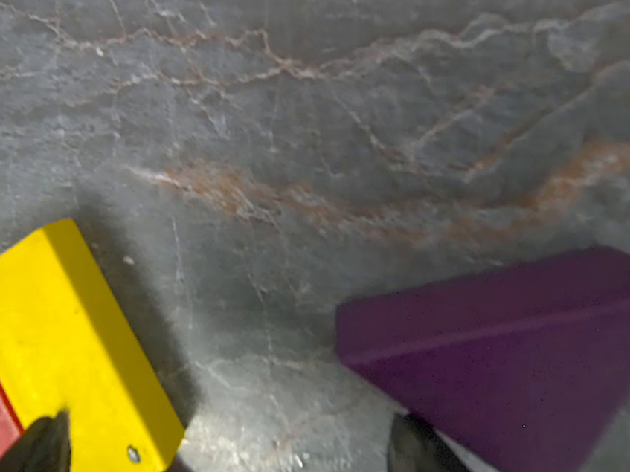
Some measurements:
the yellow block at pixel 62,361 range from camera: 11.6 centimeters
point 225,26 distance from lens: 11.4 centimeters
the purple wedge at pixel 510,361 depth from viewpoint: 9.4 centimeters
